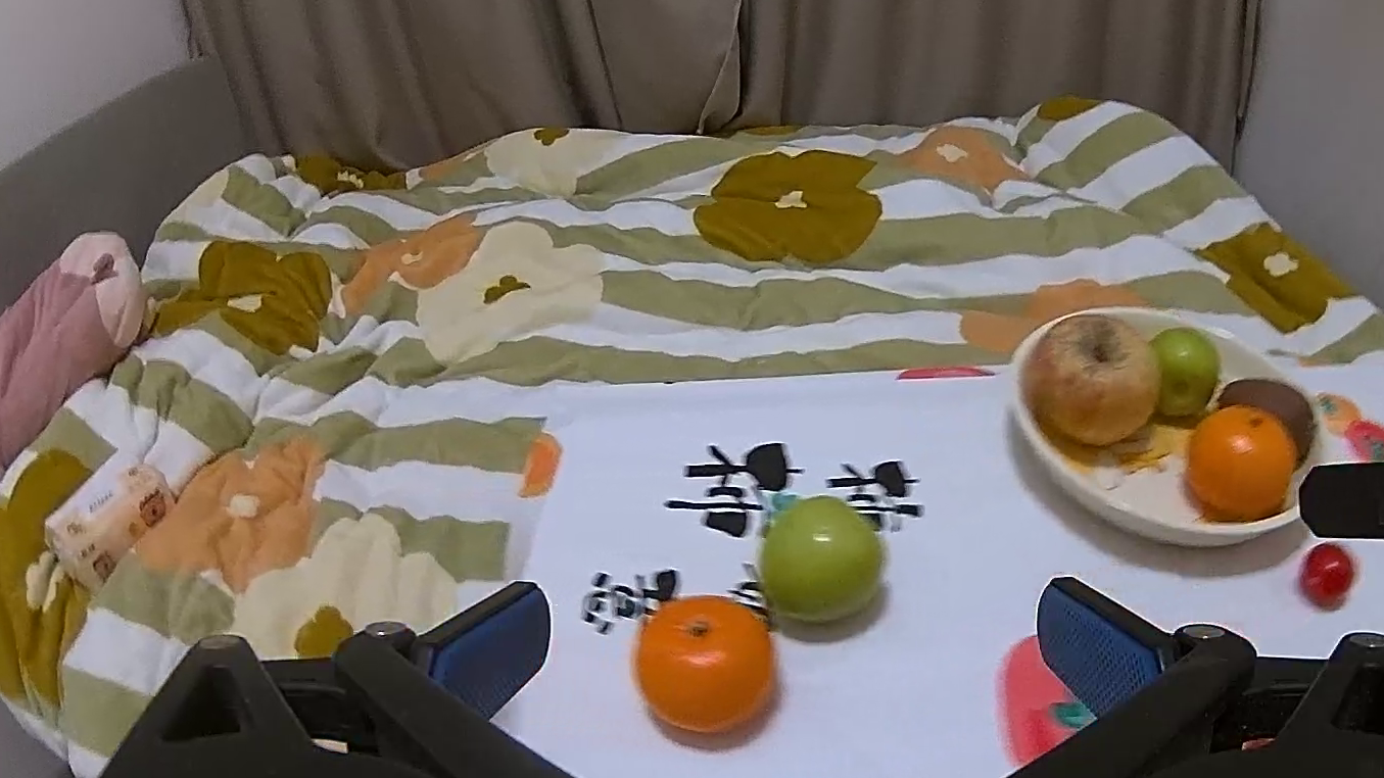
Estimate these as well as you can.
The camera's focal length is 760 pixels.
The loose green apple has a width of 5.5 centimetres.
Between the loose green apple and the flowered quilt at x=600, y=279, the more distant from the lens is the flowered quilt.
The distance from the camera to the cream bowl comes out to 33.5 centimetres.
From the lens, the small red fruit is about 30.7 centimetres away.
